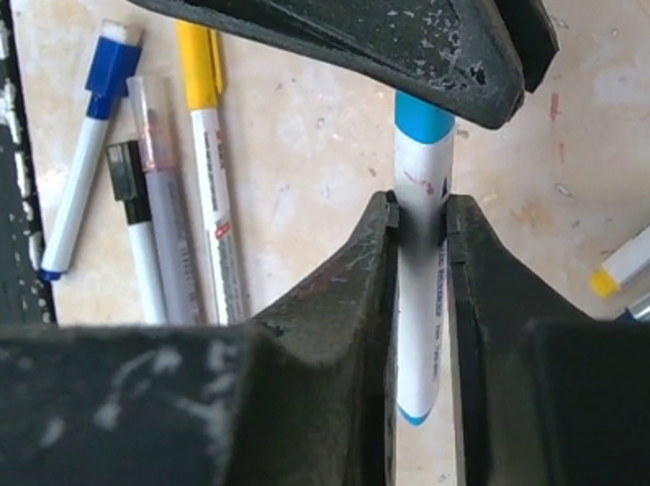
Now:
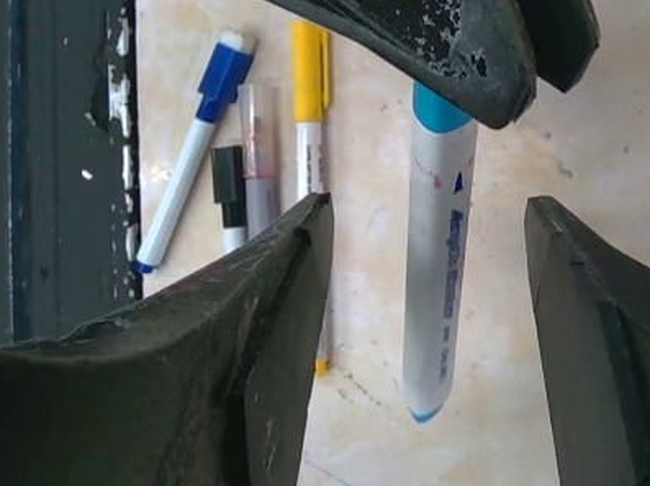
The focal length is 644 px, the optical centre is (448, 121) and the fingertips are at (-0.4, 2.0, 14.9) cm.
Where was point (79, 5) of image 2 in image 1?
out of view
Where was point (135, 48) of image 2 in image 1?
[15, 50]
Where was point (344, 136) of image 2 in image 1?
[242, 120]
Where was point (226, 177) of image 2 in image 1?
[125, 173]
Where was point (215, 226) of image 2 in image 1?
[120, 224]
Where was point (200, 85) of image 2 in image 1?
[87, 83]
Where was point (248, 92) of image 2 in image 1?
[138, 85]
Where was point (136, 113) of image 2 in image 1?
[25, 118]
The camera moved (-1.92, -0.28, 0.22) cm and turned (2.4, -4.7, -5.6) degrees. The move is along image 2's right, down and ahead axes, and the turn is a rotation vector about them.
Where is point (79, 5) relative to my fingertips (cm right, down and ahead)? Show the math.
Match in image 1: out of view, so can't triangulate
Depth ~ 29.9 cm
Right of the camera ~ -17.3 cm
Down from the camera ~ -5.4 cm
Offset = (right, down, depth) - fingertips = (-17.3, -5.4, 29.9) - (-0.4, 2.0, 14.9) = (-16.9, -7.4, 15.0) cm
Between the fingers? no
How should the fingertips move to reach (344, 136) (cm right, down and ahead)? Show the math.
Match in image 1: (242, 120)
Lens distortion: small
Corrected for the turn = (242, 120) rotated by (-2.4, 4.7, 5.6) degrees = (299, 130)
Disparity in x = 299 - 344 = -45 px
Pixels from centre = 299 - 448 = -149 px
Depth = (focal length * move right - pixels from centre * move ahead) / disparity = (644 * (-1.92) - (-149) * 0.22) / (-45) = (-1236.48 - (-32.78)) / (-45) = -1203.7 / (-45) = 26.7 cm
Right of the camera = (x - centre x) * depth / focal length = (344 - 448) * 26.7 / 644 = -4.3 cm
Down from the camera = (y - centre y) * depth / focal length = (136 - 121) * 26.7 / 644 = 0.6 cm
Offset = (right, down, depth) - fingertips = (-4.3, 0.6, 26.7) - (-0.4, 2.0, 14.9) = (-3.9, -1.4, 11.8) cm
Between the fingers? no
